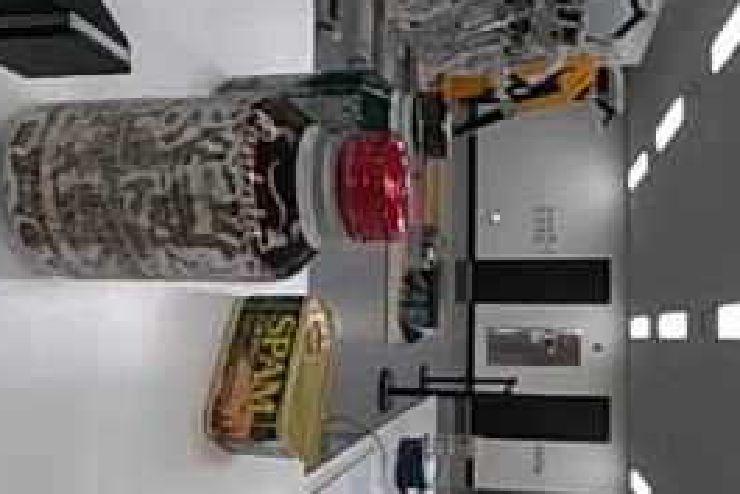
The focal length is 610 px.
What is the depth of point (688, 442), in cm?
550.4
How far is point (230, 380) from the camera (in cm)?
34.3
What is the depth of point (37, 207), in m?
0.195
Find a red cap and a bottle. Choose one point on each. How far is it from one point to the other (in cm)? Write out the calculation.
Red cap: pixel (375, 154), depth ≈ 20.0 cm
Bottle: pixel (163, 188), depth ≈ 18.9 cm
Gap in the image plane ≈ 6.7 cm
Depth gap = 20.0 − 18.9 = 1.1 cm
Total distance = √(gap in the image plane² + depth gap²) = √(6.7² + 1.1²) = 6.8 cm
